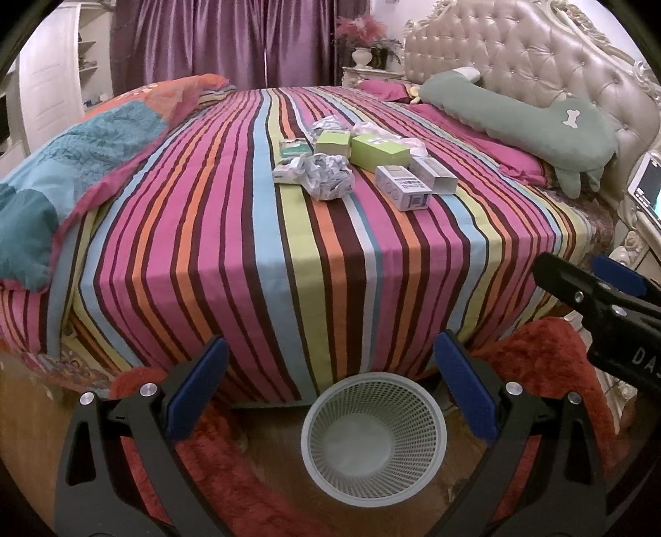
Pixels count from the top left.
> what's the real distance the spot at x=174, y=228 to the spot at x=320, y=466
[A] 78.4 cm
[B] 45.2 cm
B
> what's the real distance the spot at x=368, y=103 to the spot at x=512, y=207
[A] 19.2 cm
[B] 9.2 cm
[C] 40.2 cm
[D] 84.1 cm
D
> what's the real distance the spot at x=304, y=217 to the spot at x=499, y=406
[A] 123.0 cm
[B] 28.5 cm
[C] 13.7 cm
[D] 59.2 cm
B
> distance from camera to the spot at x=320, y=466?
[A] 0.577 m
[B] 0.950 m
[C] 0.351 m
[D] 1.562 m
C
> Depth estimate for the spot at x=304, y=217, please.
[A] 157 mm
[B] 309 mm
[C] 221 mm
B
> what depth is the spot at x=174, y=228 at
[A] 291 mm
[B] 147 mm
A
